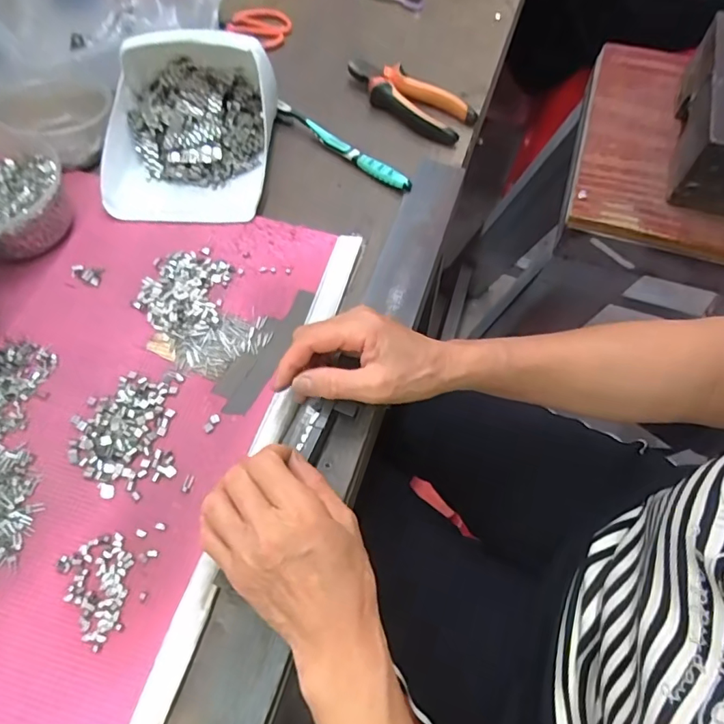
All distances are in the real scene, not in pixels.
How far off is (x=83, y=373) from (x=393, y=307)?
26.1cm

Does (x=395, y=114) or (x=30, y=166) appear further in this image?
(x=395, y=114)

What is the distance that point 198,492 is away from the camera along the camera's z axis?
14.54 inches

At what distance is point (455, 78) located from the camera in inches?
22.94

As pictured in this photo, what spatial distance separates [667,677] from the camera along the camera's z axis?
258mm

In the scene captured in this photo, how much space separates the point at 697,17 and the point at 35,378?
131.7 centimetres

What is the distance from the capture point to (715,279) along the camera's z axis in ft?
1.788

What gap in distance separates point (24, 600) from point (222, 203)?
0.358 m

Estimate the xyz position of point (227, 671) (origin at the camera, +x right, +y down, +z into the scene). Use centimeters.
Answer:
(-8.8, 20.2, 33.3)

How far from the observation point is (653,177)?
0.551 meters

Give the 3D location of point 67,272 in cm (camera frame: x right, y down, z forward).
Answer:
(-26.4, -8.0, 45.7)

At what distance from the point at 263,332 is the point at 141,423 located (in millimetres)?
118

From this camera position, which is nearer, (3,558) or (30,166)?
(3,558)

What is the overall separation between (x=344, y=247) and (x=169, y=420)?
0.210 meters

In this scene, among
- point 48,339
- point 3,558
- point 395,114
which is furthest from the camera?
point 395,114

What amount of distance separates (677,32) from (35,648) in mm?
1427

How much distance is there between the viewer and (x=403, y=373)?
35.4 centimetres

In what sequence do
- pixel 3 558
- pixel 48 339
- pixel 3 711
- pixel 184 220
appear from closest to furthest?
pixel 3 711
pixel 3 558
pixel 48 339
pixel 184 220

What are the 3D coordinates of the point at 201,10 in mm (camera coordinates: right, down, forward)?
(-192, -422, 614)

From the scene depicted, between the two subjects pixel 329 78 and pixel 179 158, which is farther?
pixel 329 78

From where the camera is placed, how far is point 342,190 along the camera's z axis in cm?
51.1

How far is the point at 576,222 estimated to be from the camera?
1.756 feet

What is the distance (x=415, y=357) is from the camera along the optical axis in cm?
36.0
